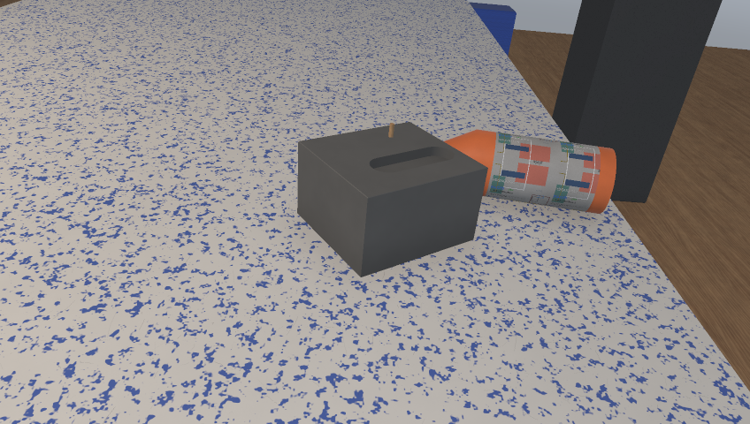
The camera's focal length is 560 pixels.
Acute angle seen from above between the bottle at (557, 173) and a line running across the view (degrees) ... 10 deg
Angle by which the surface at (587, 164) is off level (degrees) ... 42 deg
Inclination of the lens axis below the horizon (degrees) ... 30 deg
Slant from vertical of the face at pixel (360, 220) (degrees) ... 0 deg
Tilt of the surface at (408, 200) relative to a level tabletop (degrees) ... 90 deg
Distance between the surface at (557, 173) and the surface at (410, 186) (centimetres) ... 18.4 cm
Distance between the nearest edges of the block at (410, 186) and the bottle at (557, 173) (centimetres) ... 0.7 cm
